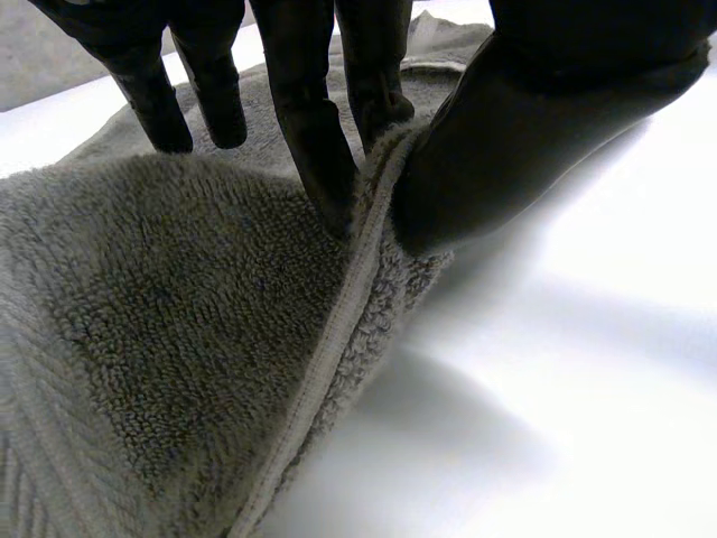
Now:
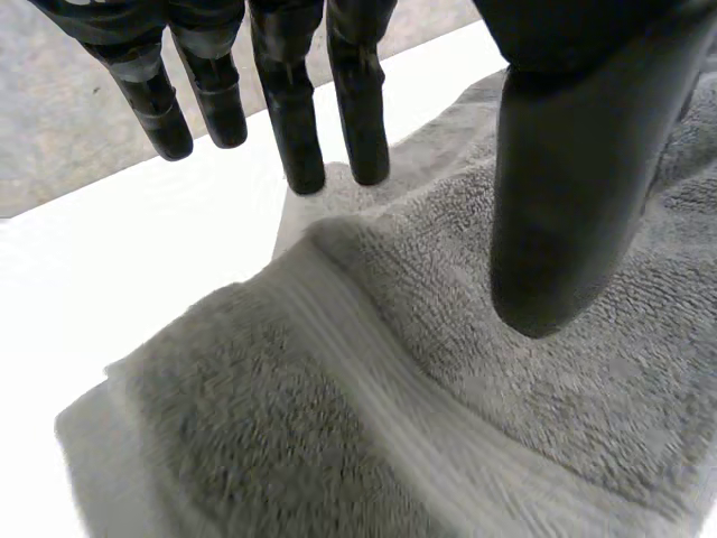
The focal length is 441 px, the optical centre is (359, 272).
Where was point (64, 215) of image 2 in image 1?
out of view
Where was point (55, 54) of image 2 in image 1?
out of view
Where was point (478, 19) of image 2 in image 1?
hidden
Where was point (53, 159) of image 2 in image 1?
out of view
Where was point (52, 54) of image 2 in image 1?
out of view
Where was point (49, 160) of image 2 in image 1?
out of view
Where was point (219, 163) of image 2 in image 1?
out of view
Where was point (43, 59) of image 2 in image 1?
out of view
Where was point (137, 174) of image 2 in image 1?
out of view
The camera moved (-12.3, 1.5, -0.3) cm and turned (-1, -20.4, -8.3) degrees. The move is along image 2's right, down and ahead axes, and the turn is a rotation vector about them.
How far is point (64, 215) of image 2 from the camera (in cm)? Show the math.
Match in image 1: out of view, so can't triangulate
Depth by eye ≈ 49.0 cm
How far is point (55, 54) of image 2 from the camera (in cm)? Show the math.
Match in image 1: out of view, so can't triangulate
Depth by eye ≈ 51.8 cm
